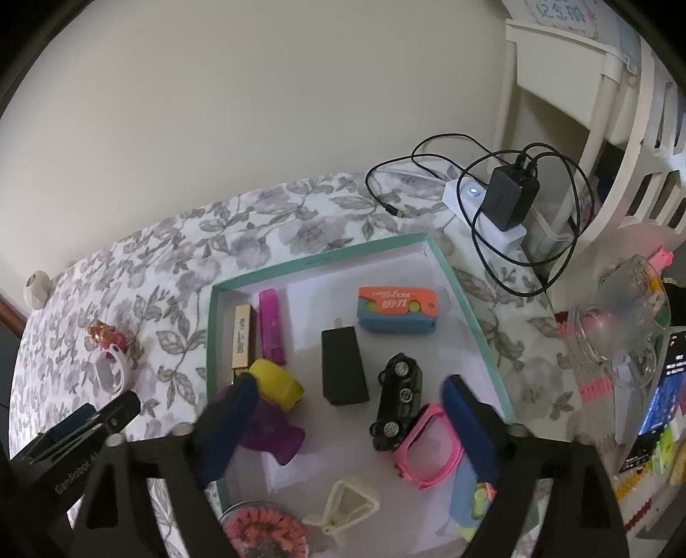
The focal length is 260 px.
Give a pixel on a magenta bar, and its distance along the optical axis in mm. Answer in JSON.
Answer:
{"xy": [271, 326], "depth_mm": 234}

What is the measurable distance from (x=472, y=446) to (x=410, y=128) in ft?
1.418

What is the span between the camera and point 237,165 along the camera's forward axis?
36.5 centimetres

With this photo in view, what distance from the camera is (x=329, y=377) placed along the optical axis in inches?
6.86

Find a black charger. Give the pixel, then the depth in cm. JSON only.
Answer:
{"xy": [508, 198], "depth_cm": 21.2}

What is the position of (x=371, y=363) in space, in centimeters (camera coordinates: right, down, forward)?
(2.0, 5.1, 21.5)

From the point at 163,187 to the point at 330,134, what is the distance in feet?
1.023

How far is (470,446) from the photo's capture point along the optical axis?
74 millimetres

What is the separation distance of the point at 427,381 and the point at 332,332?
8.7cm

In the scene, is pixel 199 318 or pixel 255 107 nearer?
pixel 199 318

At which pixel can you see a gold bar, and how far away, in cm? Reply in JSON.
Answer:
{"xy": [242, 339], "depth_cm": 21.8}

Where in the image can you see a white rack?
(622, 129)

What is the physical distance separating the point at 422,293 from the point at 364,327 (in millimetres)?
59

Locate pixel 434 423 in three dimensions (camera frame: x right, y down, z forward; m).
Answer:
(0.068, 0.094, 0.183)

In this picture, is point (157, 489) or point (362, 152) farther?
point (362, 152)

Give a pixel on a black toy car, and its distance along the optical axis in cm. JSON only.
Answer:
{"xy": [399, 399], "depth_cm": 16.9}

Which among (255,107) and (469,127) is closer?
(255,107)

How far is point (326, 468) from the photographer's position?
0.175 m

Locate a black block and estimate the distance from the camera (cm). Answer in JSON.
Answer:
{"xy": [343, 365], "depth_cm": 17.8}

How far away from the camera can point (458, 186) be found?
273 millimetres

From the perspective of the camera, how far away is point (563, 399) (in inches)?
6.80

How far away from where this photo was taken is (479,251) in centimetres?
23.0

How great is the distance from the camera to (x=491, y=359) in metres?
0.180
